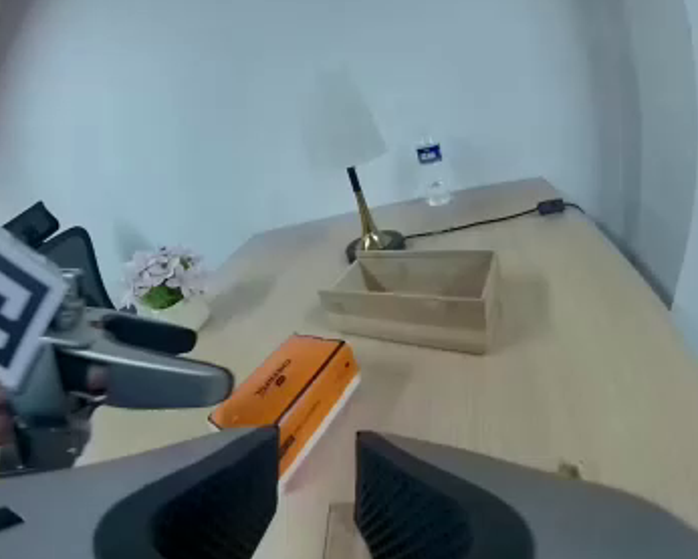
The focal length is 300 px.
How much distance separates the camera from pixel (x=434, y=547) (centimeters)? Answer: About 6.3 centimeters
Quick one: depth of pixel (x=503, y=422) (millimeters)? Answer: About 271 millimeters
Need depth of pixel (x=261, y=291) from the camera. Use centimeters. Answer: About 68.1 centimeters
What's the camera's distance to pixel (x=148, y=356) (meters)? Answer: About 0.159 meters
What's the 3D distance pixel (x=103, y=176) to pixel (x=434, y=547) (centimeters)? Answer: About 165.9 centimeters
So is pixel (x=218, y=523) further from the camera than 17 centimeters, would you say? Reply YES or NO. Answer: NO
